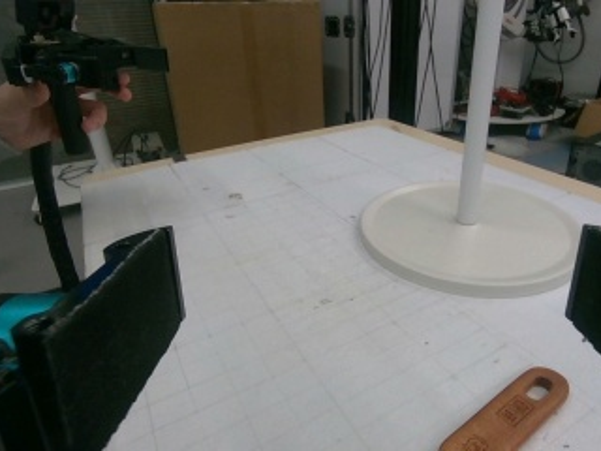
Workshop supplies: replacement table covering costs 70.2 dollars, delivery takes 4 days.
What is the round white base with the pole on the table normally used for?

It normally keeps something mounted on the pole standing upright and steady.

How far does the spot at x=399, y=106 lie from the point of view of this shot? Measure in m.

Close to 1.50 meters.

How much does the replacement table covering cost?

70.2 dollars

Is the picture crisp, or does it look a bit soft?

It looks a bit soft and grainy, with little fine detail.

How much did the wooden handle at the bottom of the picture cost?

The photo doesn't show its price, so I can't tell.

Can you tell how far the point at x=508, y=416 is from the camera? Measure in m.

The point at x=508, y=416 sits about 0.21 meters away.

